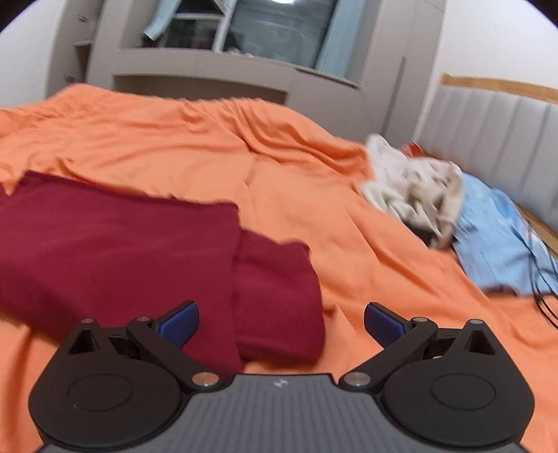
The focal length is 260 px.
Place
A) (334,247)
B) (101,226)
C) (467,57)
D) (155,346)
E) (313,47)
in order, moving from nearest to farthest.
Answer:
(155,346) → (101,226) → (334,247) → (467,57) → (313,47)

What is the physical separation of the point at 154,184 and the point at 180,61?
1564 mm

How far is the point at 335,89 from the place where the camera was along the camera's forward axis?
152.6cm

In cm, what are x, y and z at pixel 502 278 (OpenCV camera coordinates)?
(37.8, 6.4, 32.1)

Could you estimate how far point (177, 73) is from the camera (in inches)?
54.32

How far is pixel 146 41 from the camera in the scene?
132.9cm

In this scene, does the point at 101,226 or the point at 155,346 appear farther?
the point at 101,226

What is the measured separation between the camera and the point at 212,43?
1.822 meters

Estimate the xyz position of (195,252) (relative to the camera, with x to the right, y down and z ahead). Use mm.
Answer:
(-83, 10, 237)

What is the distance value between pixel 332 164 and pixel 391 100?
133.8 centimetres

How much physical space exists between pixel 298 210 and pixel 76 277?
1.005 feet

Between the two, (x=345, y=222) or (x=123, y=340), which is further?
(x=345, y=222)

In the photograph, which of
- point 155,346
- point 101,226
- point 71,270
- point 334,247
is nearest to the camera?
point 155,346

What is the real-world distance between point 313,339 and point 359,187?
47.7 cm

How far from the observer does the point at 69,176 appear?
35.2 centimetres

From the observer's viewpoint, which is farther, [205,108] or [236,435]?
[205,108]

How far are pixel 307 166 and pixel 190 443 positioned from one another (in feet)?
2.293

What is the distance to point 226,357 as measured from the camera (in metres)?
0.142

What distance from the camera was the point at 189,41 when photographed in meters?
1.785

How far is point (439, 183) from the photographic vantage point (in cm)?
48.9

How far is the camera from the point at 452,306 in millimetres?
272

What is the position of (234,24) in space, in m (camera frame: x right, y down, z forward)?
(-0.460, -2.090, 1.798)

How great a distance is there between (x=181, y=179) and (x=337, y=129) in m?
1.525
